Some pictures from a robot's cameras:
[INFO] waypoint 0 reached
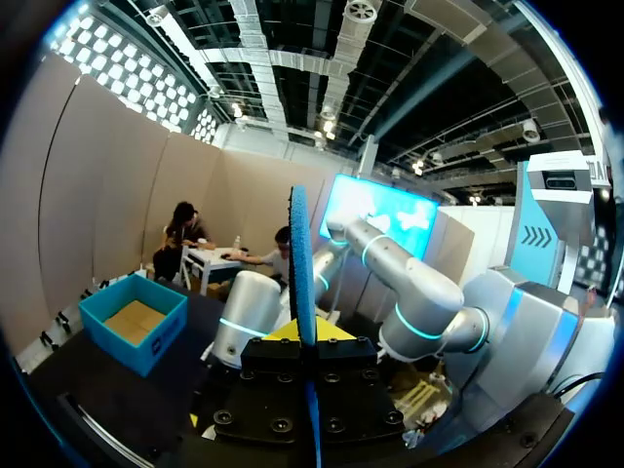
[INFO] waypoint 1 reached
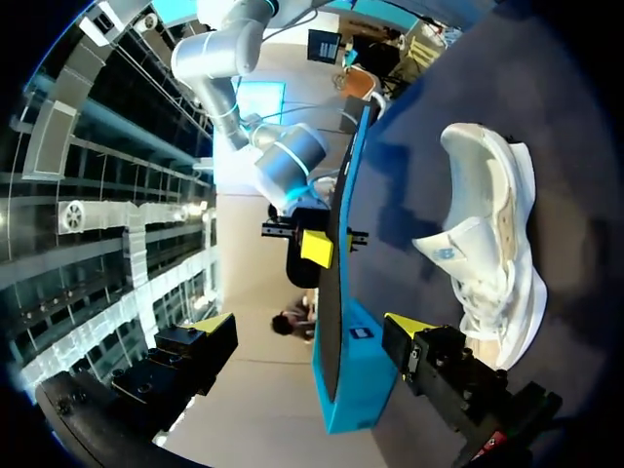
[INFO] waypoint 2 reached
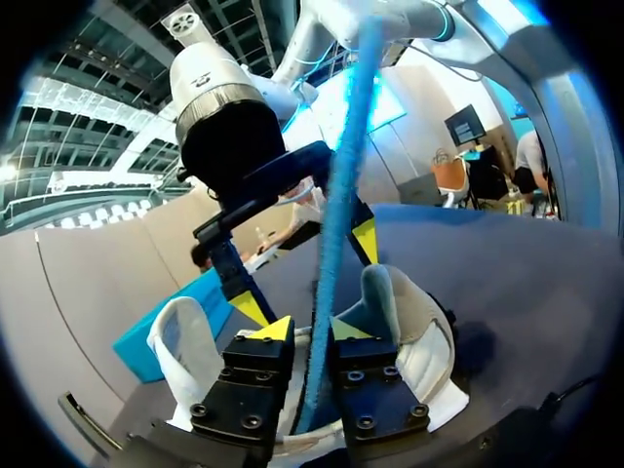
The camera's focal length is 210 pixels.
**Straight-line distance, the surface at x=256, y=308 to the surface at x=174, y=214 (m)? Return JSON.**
{"value_m": 2.70}

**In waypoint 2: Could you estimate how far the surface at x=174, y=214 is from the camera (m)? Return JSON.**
{"value_m": 2.21}

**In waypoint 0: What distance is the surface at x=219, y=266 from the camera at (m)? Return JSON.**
{"value_m": 1.72}

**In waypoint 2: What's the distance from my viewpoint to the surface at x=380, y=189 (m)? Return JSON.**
{"value_m": 2.00}

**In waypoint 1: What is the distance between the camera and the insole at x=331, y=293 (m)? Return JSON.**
{"value_m": 0.15}

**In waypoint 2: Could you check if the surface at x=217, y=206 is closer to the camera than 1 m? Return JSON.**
{"value": false}

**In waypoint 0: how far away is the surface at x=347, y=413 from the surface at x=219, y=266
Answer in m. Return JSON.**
{"value_m": 1.87}

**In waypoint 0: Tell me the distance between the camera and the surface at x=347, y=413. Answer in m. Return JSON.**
{"value_m": 0.05}

